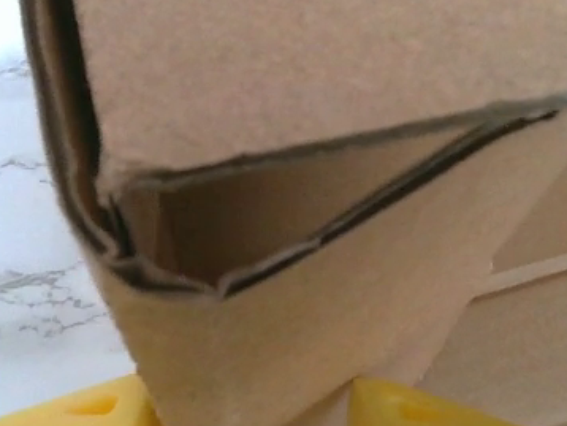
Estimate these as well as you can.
Estimate the true distance between the paper box @ x=382, y=30 and the spot at pixel x=289, y=371.
4 cm or so.
What's the straight distance from the spot at pixel x=232, y=81 over to the spot at pixel x=2, y=97?
Roughly 23 cm in a straight line.
What's the 3D distance the spot at pixel x=380, y=406 to the spot at pixel x=322, y=406?
Roughly 2 cm.
